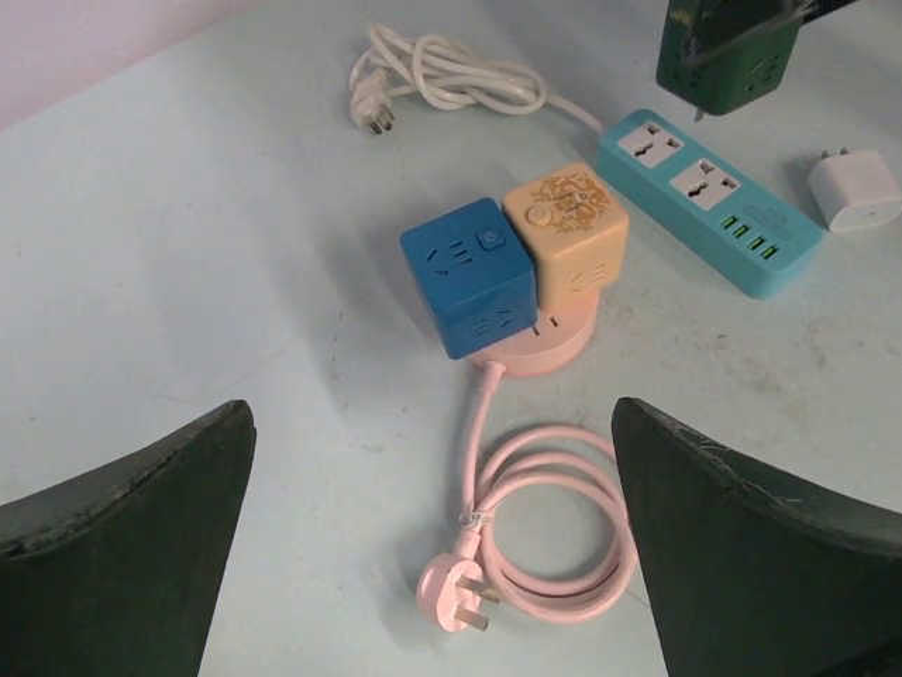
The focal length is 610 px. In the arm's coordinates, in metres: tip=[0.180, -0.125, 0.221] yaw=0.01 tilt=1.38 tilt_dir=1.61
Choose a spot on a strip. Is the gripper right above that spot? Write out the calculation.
Strip: at (708, 205)
Spot straight below the gripper: (494, 551)
Gap right in the image ≈ 0.149 m
Gap up in the image ≈ 0.207 m
Image right, in the arm's axes = (cos(yaw), sin(yaw)) = (cos(0.01), sin(0.01)) = (1.000, 0.010)
Image up, in the arm's axes = (-sin(yaw), cos(yaw)) = (-0.010, 1.000)
Move = gap right · image right + gap up · image up = 0.149 · (1.000, 0.010) + 0.207 · (-0.010, 1.000) = (0.147, 0.208) m
Target = tip + move = (0.180, -0.125) + (0.147, 0.208) = (0.327, 0.083) m
Length of the move = √(0.147² + 0.208²) = 0.255 m
Lined up (within 0.02 m)? 0.255 ≥ 0.02, so no
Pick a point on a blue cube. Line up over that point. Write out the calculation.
Blue cube: at (468, 275)
Spot straight below the gripper: (494, 551)
Gap right in the image ≈ -0.003 m
Gap up in the image ≈ 0.128 m
Image right, in the arm's axes = (cos(yaw), sin(yaw)) = (cos(0.01), sin(0.01)) = (1.000, 0.010)
Image up, in the arm's axes = (-sin(yaw), cos(yaw)) = (-0.010, 1.000)
Move = gap right · image right + gap up · image up = -0.003 · (1.000, 0.010) + 0.128 · (-0.010, 1.000) = (-0.004, 0.128) m
Target = tip + move = (0.180, -0.125) + (-0.004, 0.128) = (0.176, 0.003) m
Length of the move = √((-0.004)² + 0.128²) = 0.128 m
Lined up before moving (within 0.02 m)? 0.128 ≥ 0.02, so no
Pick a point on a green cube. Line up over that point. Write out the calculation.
Green cube: at (729, 57)
Spot straight below the gripper: (494, 551)
Gap right in the image ≈ 0.145 m
Gap up in the image ≈ 0.232 m
Image right, in the arm's axes = (cos(yaw), sin(yaw)) = (cos(0.01), sin(0.01)) = (1.000, 0.010)
Image up, in the arm's axes = (-sin(yaw), cos(yaw)) = (-0.010, 1.000)
Move = gap right · image right + gap up · image up = 0.145 · (1.000, 0.010) + 0.232 · (-0.010, 1.000) = (0.143, 0.233) m
Target = tip + move = (0.180, -0.125) + (0.143, 0.233) = (0.323, 0.108) m
Length of the move = √(0.143² + 0.233²) = 0.273 m
Lined up before moving (within 0.02 m)? 0.273 ≥ 0.02, so no
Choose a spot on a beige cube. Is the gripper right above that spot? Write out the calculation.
Beige cube: at (567, 226)
Spot straight below the gripper: (494, 551)
Gap right in the image ≈ 0.052 m
Gap up in the image ≈ 0.154 m
Image right, in the arm's axes = (cos(yaw), sin(yaw)) = (cos(0.01), sin(0.01)) = (1.000, 0.010)
Image up, in the arm's axes = (-sin(yaw), cos(yaw)) = (-0.010, 1.000)
Move = gap right · image right + gap up · image up = 0.052 · (1.000, 0.010) + 0.154 · (-0.010, 1.000) = (0.050, 0.155) m
Target = tip + move = (0.180, -0.125) + (0.050, 0.155) = (0.230, 0.030) m
Length of the move = √(0.050² + 0.155²) = 0.163 m
Lined up (within 0.02 m)? 0.163 ≥ 0.02, so no
